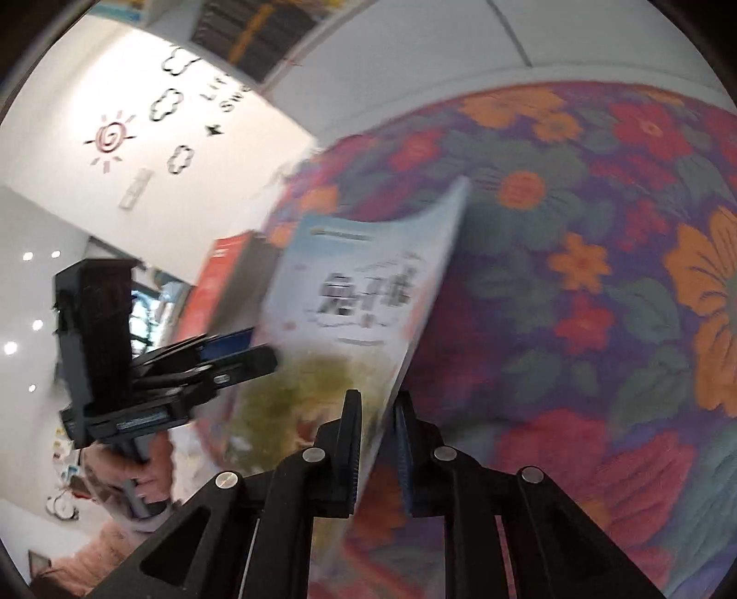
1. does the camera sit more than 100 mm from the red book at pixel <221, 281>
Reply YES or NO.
YES
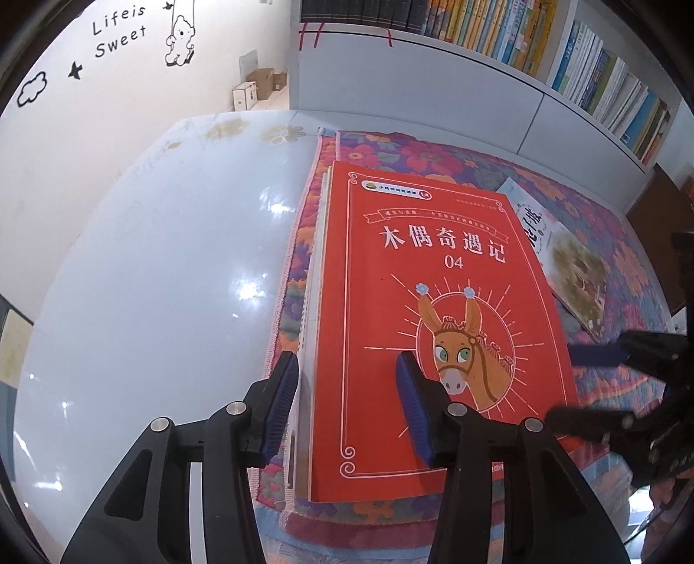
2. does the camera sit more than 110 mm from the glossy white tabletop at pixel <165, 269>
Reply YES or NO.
YES
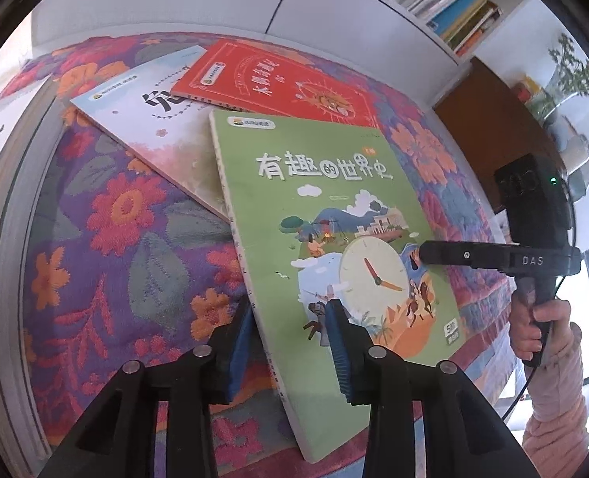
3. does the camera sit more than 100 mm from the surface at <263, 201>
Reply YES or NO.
YES
